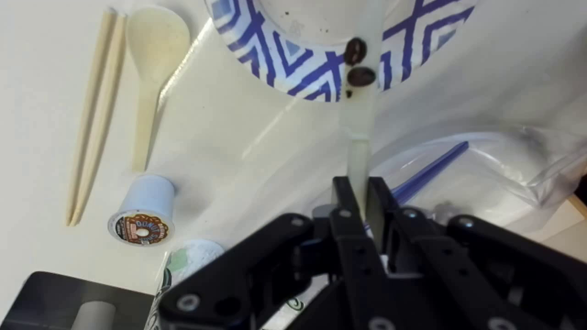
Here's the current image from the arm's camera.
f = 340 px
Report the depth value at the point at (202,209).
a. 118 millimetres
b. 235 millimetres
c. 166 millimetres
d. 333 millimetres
d. 333 millimetres

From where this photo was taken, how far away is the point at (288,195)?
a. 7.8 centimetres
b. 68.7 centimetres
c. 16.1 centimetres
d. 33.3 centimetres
d. 33.3 centimetres

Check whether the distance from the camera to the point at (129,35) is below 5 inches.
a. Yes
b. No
b. No

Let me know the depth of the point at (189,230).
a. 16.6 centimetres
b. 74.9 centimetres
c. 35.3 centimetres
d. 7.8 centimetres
c. 35.3 centimetres

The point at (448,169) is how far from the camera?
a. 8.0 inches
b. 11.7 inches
b. 11.7 inches

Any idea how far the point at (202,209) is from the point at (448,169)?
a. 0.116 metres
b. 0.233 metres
b. 0.233 metres

